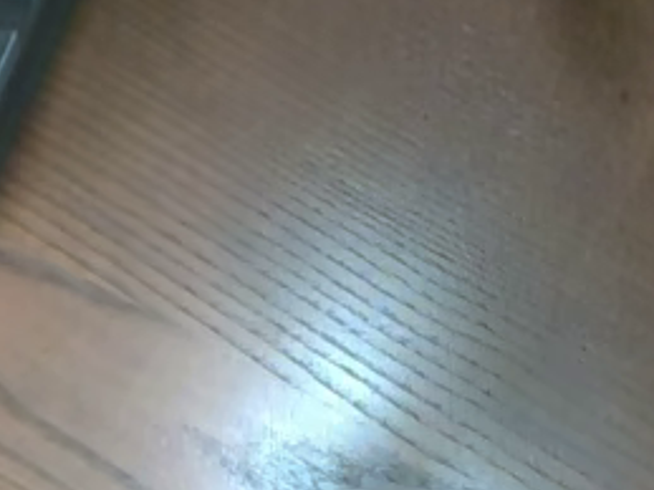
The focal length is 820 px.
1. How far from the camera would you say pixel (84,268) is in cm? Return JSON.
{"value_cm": 31.8}
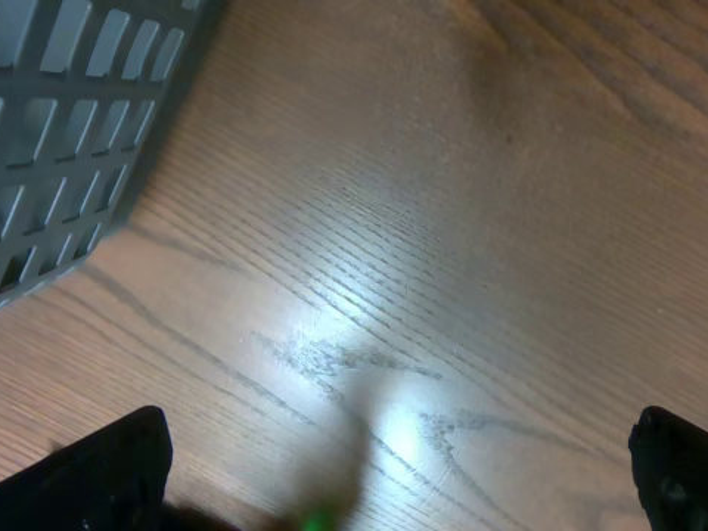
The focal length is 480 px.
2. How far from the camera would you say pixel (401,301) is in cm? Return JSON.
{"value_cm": 29.3}
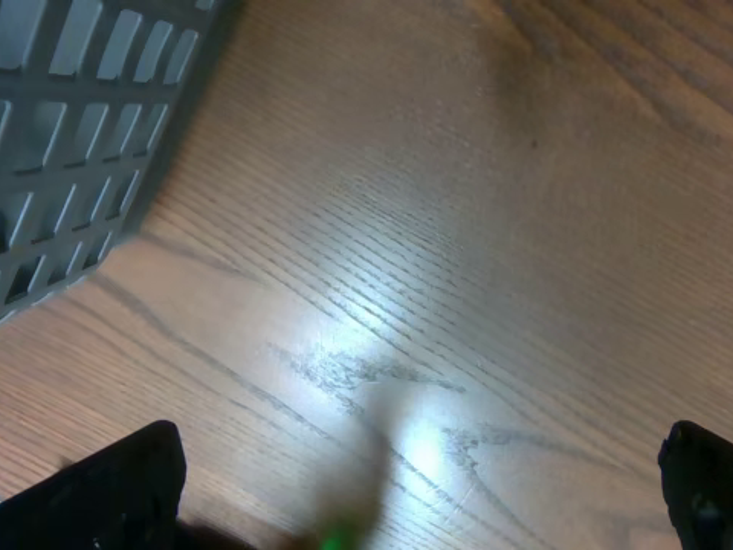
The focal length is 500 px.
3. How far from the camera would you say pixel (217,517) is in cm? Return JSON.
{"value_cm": 37.2}
